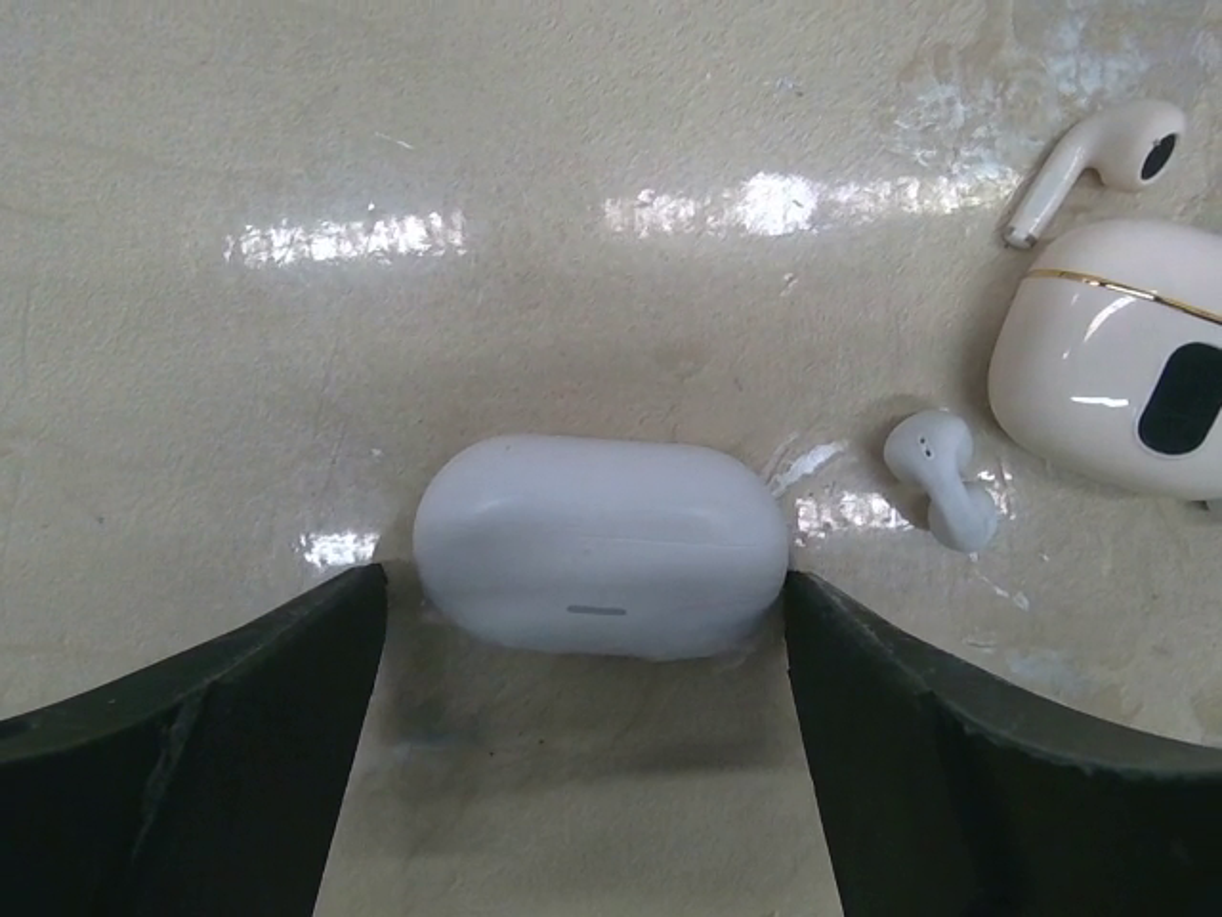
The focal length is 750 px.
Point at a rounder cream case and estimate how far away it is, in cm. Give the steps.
Location: (1117, 365)
Edge pixels: (1104, 222), (1104, 482)
Size in the image = 482 − 222 = 260 px
Actual size ≈ 4.5 cm
Depth = focal length × actual size / size in the image = 750 × 4.5 / 260 = 13.0 cm
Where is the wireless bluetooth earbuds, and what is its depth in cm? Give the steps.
Location: (946, 480)
Edge pixels: (907, 417), (990, 539)
Size in the image = √((990 − 907)² + (539 − 417)²) = 148 px
Actual size ≈ 2.6 cm
Depth = focal length × actual size / size in the image = 750 × 2.6 / 148 = 13.2 cm
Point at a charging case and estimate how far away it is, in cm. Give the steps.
Location: (602, 545)
Edge pixels: (412, 534), (788, 561)
Size in the image = √((788 − 412)² + (561 − 534)²) = 377 px
Actual size ≈ 6.7 cm
Depth = focal length × actual size / size in the image = 750 × 6.7 / 377 = 13.3 cm
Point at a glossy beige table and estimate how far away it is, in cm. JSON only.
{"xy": [575, 115], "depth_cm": 13.7}
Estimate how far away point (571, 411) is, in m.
0.146
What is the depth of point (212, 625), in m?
0.153
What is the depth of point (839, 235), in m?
0.141
